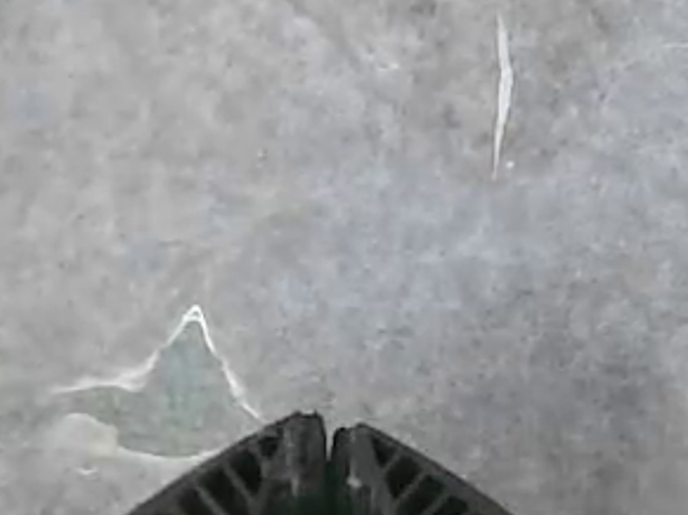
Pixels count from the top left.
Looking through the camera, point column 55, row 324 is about 17.7 centimeters away.
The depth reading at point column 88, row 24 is 19.6 centimeters.
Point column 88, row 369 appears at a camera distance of 17.4 centimeters.
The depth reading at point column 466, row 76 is 18.1 centimeters.
